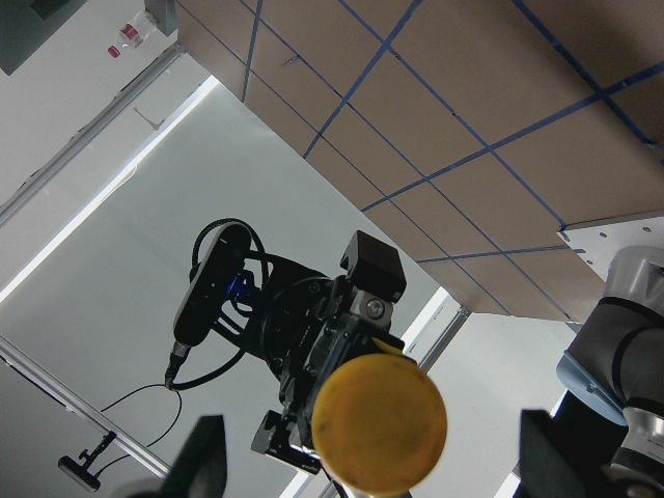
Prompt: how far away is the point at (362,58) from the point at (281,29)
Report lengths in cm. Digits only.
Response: 20.5

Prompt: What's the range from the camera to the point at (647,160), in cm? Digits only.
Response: 58.7

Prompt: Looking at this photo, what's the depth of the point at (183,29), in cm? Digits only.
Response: 125.7

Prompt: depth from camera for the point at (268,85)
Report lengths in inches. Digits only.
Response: 46.6

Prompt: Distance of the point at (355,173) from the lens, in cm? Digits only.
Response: 125.2

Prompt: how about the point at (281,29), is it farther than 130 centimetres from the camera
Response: Nope.

